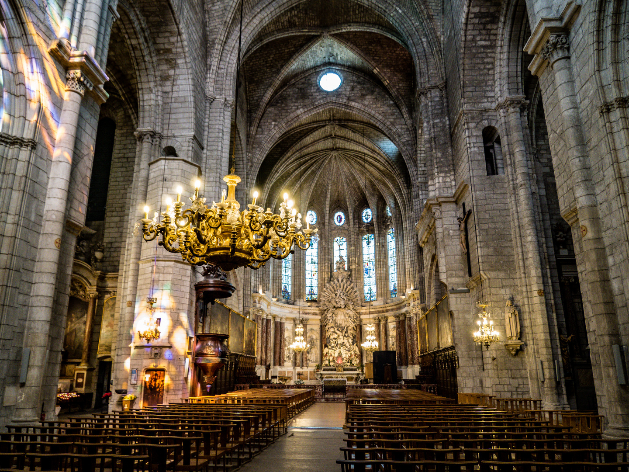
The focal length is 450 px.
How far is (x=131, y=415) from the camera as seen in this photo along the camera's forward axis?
24.9 feet

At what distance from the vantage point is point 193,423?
22.7ft

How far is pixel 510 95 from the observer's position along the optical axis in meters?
14.0

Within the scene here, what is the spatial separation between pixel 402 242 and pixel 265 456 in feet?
87.7

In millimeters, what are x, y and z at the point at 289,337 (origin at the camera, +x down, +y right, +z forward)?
(7610, -1882, 33719)

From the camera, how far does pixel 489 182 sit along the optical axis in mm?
14750

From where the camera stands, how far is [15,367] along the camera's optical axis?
7578 millimetres

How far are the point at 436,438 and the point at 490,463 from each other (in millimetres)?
1739

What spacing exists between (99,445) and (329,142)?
1160 inches

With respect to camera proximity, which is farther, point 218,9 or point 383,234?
point 383,234

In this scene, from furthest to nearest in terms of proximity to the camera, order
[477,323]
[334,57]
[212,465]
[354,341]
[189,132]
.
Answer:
1. [354,341]
2. [334,57]
3. [189,132]
4. [477,323]
5. [212,465]

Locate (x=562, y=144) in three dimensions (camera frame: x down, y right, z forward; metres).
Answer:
(-1.72, 4.65, 8.44)

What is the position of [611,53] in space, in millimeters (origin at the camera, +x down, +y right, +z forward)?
(-2971, 4830, 7312)

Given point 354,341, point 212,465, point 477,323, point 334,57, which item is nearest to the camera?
point 212,465

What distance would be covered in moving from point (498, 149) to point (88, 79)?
1275cm

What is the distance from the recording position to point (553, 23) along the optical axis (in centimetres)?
826

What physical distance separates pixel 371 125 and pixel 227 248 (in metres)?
22.5

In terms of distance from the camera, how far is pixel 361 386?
79.7 feet

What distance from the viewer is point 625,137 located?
700cm

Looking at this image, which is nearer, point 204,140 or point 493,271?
point 493,271

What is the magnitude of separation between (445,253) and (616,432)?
10695 mm

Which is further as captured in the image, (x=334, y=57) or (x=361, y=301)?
(x=361, y=301)

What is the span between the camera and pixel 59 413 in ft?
48.3
